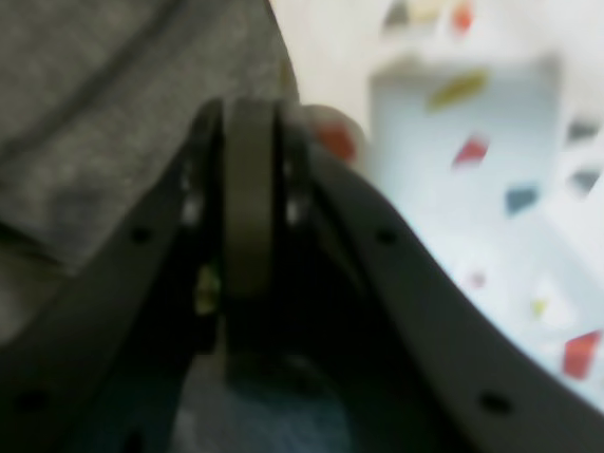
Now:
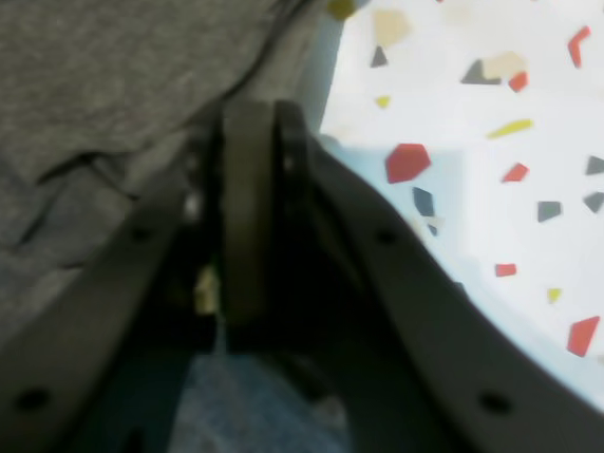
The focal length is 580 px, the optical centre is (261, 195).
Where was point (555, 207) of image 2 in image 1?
[527, 195]
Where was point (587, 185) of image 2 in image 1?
[576, 156]
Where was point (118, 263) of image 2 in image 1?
on the gripper
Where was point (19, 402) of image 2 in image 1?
on the gripper
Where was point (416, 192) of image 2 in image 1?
hidden
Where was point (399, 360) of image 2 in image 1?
on the gripper
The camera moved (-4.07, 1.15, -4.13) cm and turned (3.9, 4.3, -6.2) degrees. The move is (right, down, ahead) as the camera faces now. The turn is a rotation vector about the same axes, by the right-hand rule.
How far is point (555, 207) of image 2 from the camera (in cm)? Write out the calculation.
In image 1: (527, 195)
Lens distortion: small
With the camera's turn undone = (527, 195) rotated by (-3.9, -4.3, 6.2) degrees = (473, 260)
Shift in x = 473 - 555 = -82 px
Pixels from centre = 473 - 261 = 212 px
Depth = (focal length × move right - pixels from centre × move ahead) / shift = (580 × (-4.07) - 212 × (-4.13)) / (-82) = (-2360.6 - (-875.56)) / (-82) = -1485.04 / (-82) = 18.1 cm
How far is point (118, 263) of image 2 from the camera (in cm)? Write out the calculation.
In image 1: it moves with the camera, so can't triangulate
Depth ≈ 8.0 cm
